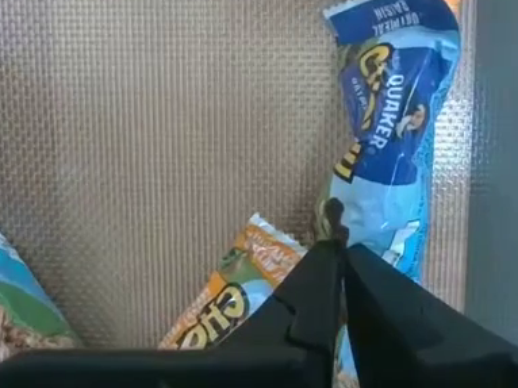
Can you confirm the jaws are lined up with the blue Quaker bar near 388,112 to within 2.2 cm? Return a boolean.
Answer: False
Can you confirm the jaws are lined up with the orange-ended bar near 227,295 to within 1 cm? Return a boolean.
Answer: False
How far in the gripper's pointing direction does the orange-ended bar near 227,295 lie beyond the fingertips?
Answer: Around 0.8 cm.
